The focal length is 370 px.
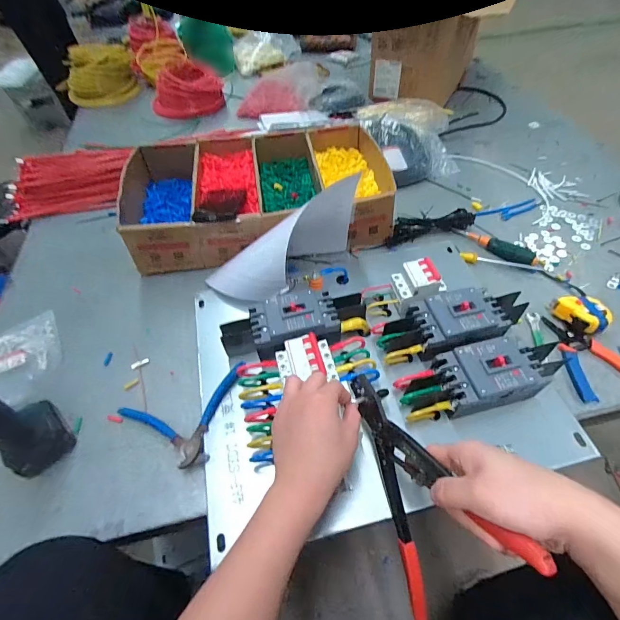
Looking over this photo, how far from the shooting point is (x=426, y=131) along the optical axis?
0.96 m

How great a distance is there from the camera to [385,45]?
1.10 m

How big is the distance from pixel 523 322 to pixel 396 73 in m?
0.90

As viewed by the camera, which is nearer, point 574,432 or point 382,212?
point 574,432

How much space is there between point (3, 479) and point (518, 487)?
2.027 feet

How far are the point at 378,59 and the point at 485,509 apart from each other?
4.122ft

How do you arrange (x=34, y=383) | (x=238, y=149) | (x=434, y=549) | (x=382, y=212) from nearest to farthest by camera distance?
(x=34, y=383) → (x=382, y=212) → (x=434, y=549) → (x=238, y=149)

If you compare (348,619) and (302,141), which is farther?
(302,141)

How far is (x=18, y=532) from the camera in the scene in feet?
1.49

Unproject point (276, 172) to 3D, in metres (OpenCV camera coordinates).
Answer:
(-0.079, -0.327, 0.872)

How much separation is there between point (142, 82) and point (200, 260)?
1095 millimetres

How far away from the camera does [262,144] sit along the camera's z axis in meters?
0.86

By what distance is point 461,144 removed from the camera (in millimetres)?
1013

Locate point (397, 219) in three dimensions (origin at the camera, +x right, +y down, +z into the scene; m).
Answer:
(0.184, -0.190, 0.768)

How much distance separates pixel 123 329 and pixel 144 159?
42.3 centimetres

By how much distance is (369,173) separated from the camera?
816mm

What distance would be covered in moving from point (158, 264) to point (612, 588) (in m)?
0.73

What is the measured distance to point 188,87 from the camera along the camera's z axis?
3.968 ft

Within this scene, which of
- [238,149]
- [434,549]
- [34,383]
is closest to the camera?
[34,383]

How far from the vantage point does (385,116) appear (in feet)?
3.13

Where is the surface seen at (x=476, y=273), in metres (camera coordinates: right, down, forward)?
(0.318, -0.070, 0.703)

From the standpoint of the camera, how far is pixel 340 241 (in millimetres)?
731
